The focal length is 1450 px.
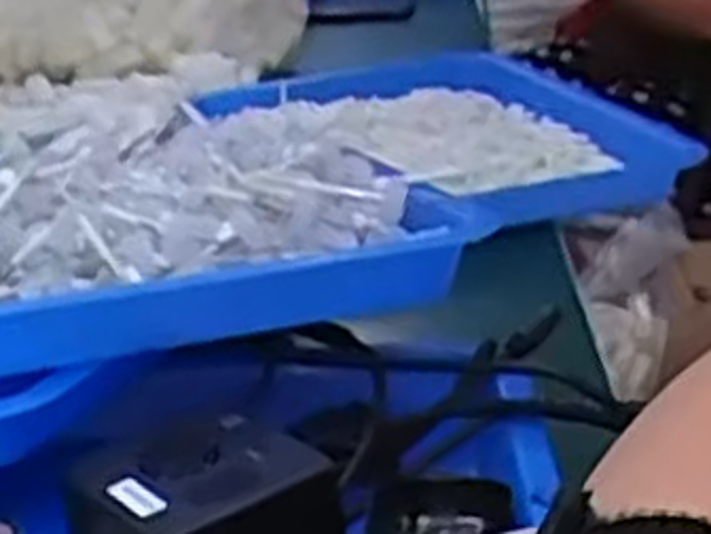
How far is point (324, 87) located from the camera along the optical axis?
1.203 metres

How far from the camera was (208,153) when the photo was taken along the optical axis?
2.301 feet

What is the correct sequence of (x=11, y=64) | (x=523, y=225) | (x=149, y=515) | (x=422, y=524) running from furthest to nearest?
(x=11, y=64) > (x=523, y=225) > (x=422, y=524) > (x=149, y=515)

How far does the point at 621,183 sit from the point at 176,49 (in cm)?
43.7

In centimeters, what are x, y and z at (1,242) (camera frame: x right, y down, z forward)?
(-15.4, -1.1, 62.2)

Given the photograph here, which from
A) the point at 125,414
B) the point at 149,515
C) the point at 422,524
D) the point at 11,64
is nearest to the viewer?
the point at 149,515

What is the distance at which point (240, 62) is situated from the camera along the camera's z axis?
1214 mm

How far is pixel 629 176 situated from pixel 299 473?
1.600ft

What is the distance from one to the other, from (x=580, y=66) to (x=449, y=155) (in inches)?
44.07

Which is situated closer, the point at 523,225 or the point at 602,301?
the point at 523,225

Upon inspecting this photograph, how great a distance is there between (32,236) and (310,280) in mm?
131

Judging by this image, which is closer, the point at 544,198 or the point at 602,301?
the point at 544,198

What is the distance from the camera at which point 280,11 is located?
1.256 m

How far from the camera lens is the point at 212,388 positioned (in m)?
0.644

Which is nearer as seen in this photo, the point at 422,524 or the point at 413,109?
the point at 422,524

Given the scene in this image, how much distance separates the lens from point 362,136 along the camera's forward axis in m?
1.066

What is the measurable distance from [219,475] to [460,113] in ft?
2.116

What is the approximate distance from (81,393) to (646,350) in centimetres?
133.5

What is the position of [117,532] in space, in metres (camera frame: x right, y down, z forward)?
(-0.083, 0.092, 0.497)

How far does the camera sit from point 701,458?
0.991 ft

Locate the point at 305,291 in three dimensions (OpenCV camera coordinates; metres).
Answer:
(-0.020, 0.010, 0.573)

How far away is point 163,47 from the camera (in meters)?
1.207

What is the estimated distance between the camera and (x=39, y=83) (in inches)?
46.55
